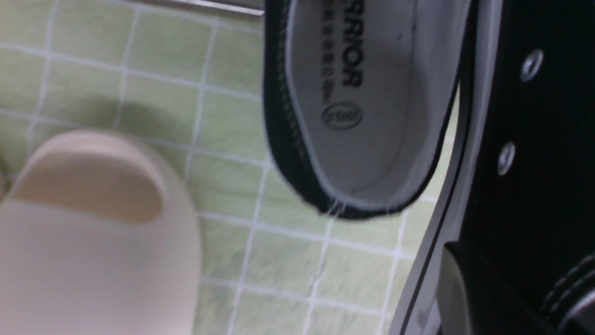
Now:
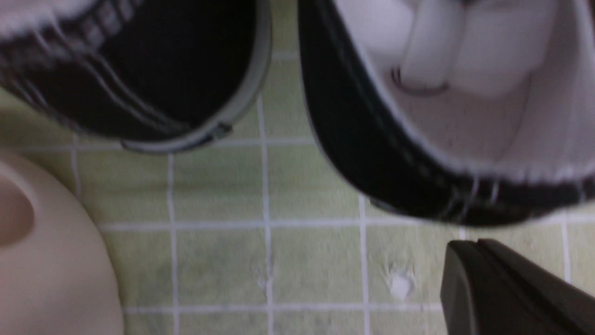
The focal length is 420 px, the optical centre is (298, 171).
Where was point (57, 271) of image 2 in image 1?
[179, 247]
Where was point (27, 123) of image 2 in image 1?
[156, 118]
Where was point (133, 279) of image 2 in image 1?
[214, 257]
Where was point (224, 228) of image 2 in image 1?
[292, 235]
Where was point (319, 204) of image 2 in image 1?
[366, 234]
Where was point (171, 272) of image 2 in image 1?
[245, 259]
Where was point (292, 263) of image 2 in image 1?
[336, 272]
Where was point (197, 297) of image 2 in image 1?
[260, 280]
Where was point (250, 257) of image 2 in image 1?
[307, 260]
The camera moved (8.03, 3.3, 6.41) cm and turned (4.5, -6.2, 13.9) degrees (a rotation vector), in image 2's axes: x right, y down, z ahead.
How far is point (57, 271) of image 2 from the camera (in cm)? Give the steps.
In image 1: (179, 247)
Lens distortion: small
Corrected for the turn = (179, 247) rotated by (-4.5, 6.2, -13.9) degrees = (250, 300)
Parallax in x = 250 - 57 = 193 px
Pixels from centre = 250 - 298 = -48 px
Depth = (focal length · move right - pixels from centre · move ahead) / parallax = (420 · 8.03 - (-48) · 6.41) / 193 = (3372.6 - (-307.68)) / 193 = 3680.28 / 193 = 19.1 cm
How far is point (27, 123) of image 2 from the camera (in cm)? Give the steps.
In image 1: (156, 118)
Lens distortion: small
Corrected for the turn = (156, 118) rotated by (-4.5, 6.2, -13.9) degrees = (201, 181)
Parallax in x = 201 - 27 = 174 px
Pixels from centre = 201 - 298 = -97 px
Depth = (focal length · move right - pixels from centre · move ahead) / parallax = (420 · 8.03 - (-97) · 6.41) / 174 = (3372.6 - (-621.77)) / 174 = 3994.37 / 174 = 23.0 cm
